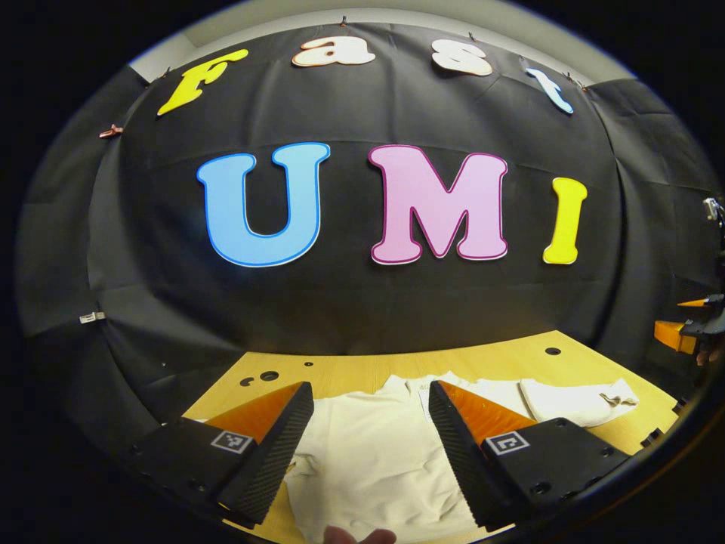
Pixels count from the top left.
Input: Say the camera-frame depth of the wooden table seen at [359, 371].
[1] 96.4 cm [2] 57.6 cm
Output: [2]
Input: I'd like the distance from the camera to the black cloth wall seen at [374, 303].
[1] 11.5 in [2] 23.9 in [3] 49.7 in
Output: [2]
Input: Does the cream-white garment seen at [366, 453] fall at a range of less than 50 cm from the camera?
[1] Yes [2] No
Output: [1]
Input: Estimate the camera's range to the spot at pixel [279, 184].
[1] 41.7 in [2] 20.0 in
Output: [2]
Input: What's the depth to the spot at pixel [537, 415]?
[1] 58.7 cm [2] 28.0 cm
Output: [2]
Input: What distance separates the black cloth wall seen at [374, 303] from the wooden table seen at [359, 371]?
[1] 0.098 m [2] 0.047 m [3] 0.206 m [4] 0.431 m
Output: [3]
